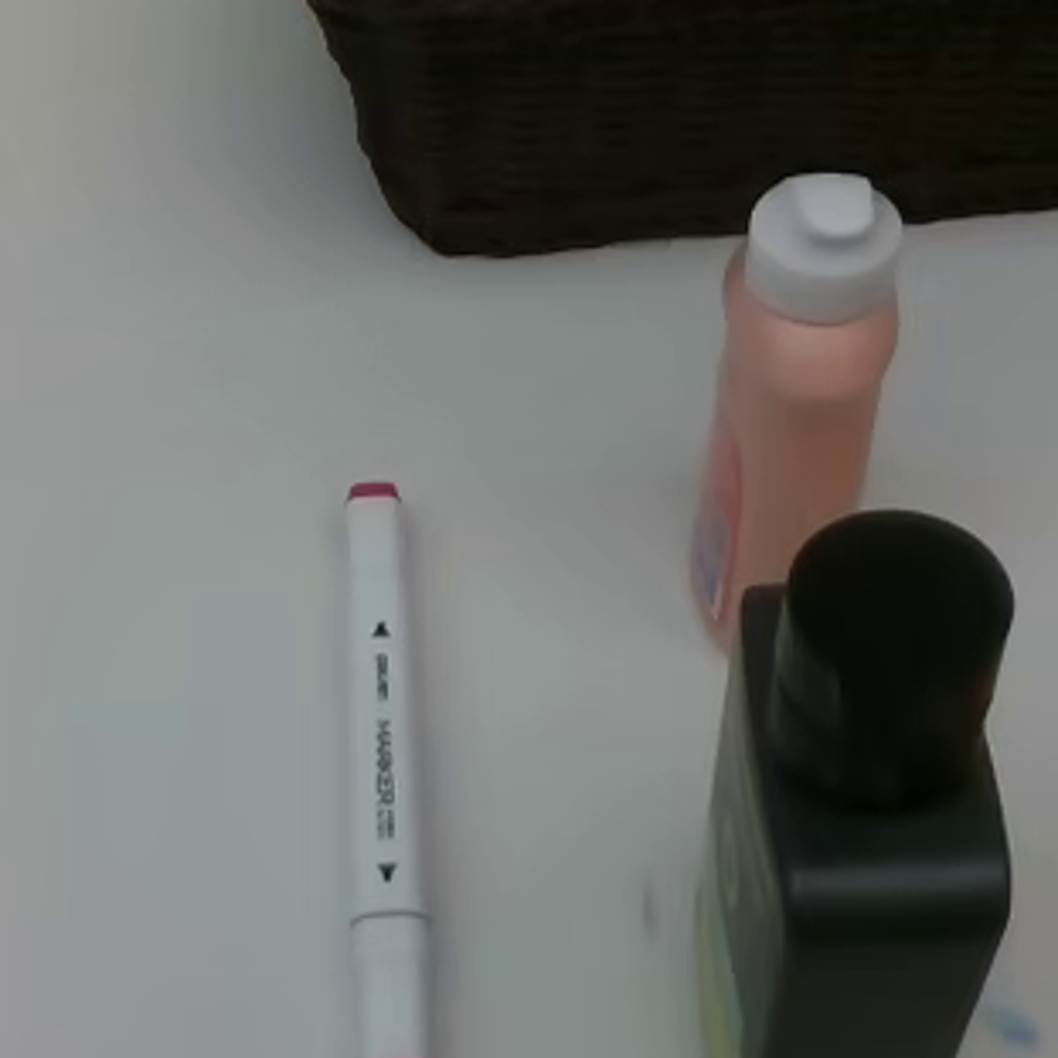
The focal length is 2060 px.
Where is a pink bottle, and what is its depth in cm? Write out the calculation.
Location: (801, 406)
Edges: (716, 400), (875, 418)
Apparent size = sqrt((875 - 716)^2 + (418 - 400)^2) = 160 px
Physical size ≈ 3.1 cm
Depth = focal length * physical size / apparent size = 2060 * 3.1 / 160 = 39.9 cm
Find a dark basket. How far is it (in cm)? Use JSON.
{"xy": [814, 35], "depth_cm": 46.9}
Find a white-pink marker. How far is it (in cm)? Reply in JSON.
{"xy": [386, 804], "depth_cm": 41.5}
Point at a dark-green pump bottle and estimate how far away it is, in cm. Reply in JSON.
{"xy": [862, 848], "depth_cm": 30.1}
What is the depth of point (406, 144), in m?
0.49
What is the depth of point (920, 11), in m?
0.47
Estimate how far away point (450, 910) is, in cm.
41.7
